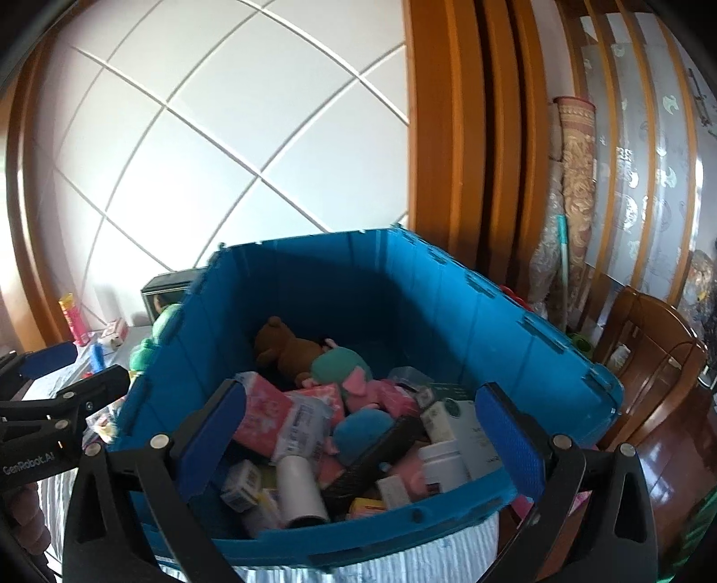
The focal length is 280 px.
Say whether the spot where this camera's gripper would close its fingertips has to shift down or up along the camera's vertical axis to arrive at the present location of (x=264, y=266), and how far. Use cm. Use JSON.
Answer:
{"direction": "up", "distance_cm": 11.7}

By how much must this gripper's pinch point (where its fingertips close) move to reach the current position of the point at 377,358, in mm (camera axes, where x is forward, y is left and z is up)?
(497, -45, -90)

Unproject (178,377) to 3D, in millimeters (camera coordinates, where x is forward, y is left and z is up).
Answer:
(229, 181, -75)

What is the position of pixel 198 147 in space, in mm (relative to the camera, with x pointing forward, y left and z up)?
(610, 463, 454)

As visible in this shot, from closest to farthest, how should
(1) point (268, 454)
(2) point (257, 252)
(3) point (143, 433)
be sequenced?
(3) point (143, 433)
(1) point (268, 454)
(2) point (257, 252)

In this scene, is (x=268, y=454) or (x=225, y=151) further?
(x=225, y=151)

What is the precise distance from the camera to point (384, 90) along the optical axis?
634 millimetres

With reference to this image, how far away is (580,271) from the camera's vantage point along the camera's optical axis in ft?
2.79

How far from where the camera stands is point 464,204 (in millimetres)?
698

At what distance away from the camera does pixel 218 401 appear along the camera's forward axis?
8.6cm

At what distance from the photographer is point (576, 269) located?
0.84m

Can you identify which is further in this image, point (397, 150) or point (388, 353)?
point (397, 150)

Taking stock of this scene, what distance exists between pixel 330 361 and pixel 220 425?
0.42 meters

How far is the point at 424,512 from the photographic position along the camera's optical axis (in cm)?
10.8

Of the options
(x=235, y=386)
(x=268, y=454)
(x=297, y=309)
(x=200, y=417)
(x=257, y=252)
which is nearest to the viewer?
(x=200, y=417)

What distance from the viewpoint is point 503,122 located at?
0.59 meters

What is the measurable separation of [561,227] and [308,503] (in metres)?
1.08

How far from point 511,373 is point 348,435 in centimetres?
21.4

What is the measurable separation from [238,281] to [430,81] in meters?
0.71

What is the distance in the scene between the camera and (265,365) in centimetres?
54.5

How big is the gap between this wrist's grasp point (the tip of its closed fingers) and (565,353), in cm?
20.3

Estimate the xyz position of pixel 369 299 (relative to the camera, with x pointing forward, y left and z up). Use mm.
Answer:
(660, -28, 9)

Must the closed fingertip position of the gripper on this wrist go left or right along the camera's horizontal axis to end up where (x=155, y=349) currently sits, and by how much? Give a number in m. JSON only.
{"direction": "left", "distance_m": 0.194}

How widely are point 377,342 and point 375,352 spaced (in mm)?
40

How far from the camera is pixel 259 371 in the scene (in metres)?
0.56

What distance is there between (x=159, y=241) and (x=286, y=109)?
1.852ft

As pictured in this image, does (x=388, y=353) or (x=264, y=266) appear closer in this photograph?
(x=264, y=266)
